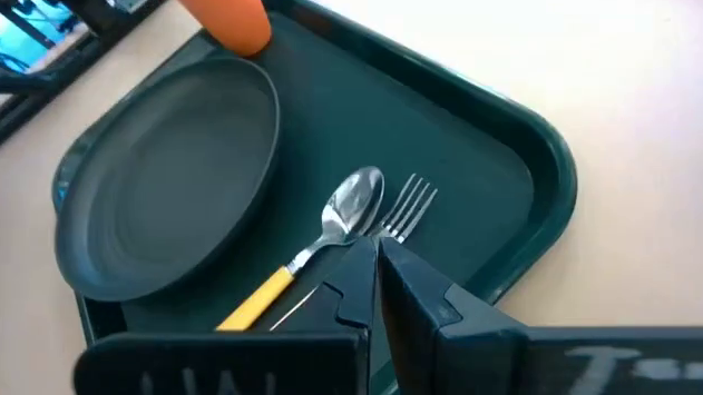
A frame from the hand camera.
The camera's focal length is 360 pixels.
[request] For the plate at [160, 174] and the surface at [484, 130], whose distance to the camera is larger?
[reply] The plate at [160, 174]
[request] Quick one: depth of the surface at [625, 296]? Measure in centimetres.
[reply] 24.4 cm
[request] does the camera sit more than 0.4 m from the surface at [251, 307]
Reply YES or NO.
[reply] NO
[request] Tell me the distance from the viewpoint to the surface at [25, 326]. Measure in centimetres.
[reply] 37.5 cm
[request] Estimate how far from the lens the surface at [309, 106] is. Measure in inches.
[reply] 14.4 in
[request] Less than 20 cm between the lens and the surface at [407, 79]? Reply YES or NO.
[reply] NO
